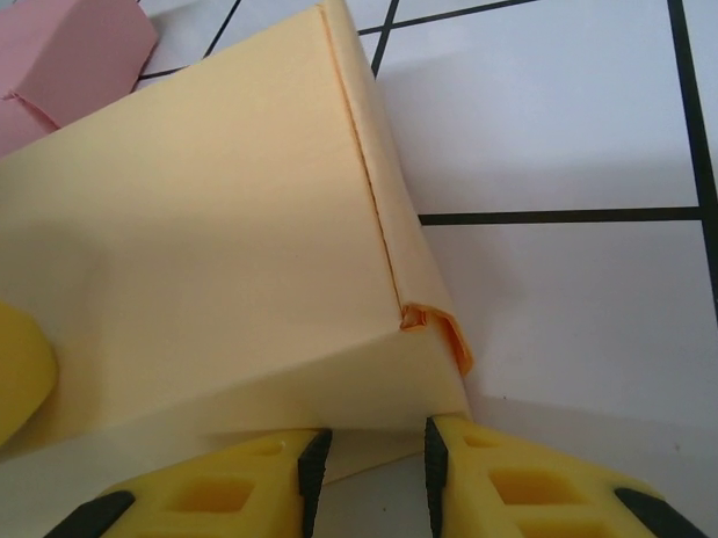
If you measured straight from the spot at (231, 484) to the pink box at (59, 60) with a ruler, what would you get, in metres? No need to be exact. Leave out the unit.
0.21
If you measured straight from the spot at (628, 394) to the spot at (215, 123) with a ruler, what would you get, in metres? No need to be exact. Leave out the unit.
0.12
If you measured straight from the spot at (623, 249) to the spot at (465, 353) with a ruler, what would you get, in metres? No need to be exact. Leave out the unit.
0.05
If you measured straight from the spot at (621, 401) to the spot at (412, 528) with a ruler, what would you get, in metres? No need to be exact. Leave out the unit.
0.05
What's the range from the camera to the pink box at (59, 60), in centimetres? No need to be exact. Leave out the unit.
20
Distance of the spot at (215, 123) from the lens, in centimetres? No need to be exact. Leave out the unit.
12
